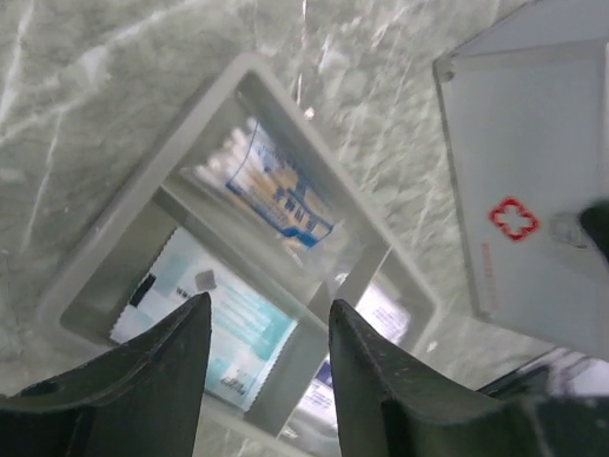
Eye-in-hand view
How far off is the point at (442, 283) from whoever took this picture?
About 399 millimetres.
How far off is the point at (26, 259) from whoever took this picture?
About 184 millimetres.
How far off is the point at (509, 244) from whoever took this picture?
About 375 millimetres.
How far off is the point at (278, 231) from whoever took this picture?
About 242 millimetres.
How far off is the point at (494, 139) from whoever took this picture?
About 336 millimetres.
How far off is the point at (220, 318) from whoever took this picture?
About 242 millimetres.
